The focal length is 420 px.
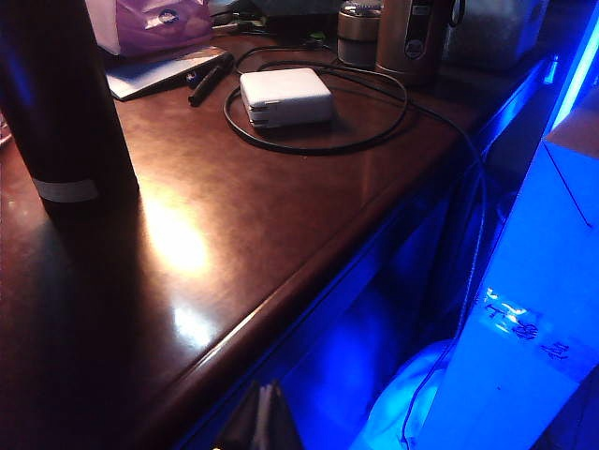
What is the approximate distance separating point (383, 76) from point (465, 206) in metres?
0.594

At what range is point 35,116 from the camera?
25.3 cm

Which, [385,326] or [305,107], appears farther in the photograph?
[385,326]

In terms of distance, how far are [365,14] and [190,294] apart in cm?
40.9

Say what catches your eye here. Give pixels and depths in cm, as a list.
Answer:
- white charger [284, 97]: 40.1 cm

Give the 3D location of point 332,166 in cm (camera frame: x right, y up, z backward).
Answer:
(2.3, 4.8, -35.7)

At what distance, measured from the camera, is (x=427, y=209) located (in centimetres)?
37.7

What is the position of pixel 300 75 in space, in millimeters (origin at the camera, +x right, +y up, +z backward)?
(-4, 155, -446)

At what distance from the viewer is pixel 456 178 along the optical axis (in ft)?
1.371

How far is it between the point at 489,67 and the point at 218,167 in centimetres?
38.8

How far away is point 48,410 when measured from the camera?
0.192 meters

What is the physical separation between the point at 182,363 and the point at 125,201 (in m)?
0.153

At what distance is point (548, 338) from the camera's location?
15.89 inches

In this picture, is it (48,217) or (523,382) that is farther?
(523,382)

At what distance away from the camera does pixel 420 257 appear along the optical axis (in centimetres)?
90.8

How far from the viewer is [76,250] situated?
27.4cm

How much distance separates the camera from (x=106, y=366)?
0.209 m

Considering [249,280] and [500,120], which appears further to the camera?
[500,120]
